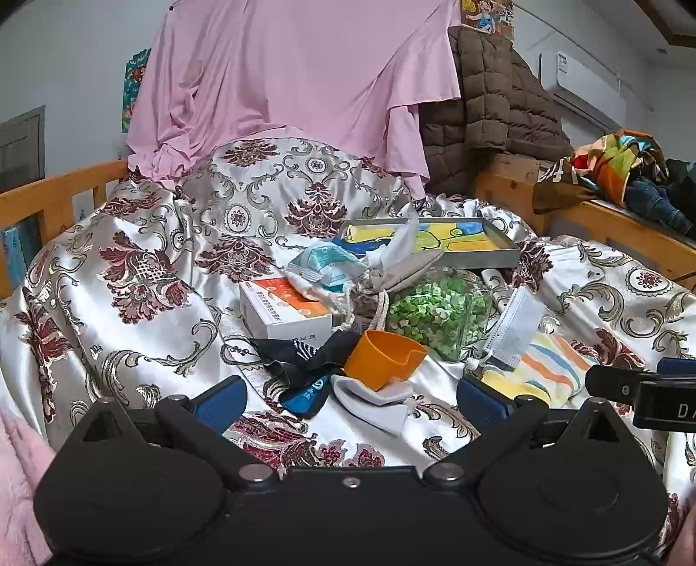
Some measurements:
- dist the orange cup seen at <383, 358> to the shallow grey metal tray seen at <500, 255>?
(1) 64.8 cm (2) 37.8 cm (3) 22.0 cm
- (2)
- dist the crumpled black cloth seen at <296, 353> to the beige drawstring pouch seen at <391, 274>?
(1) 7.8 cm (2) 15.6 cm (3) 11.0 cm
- (2)
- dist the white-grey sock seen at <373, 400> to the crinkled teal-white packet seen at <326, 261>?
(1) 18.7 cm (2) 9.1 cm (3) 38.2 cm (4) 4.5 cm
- (1)
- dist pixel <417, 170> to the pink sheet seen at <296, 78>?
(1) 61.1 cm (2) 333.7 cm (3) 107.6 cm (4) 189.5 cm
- (1)
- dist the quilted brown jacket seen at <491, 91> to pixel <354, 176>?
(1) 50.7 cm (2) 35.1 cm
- (1)
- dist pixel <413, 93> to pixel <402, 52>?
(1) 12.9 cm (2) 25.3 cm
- (2)
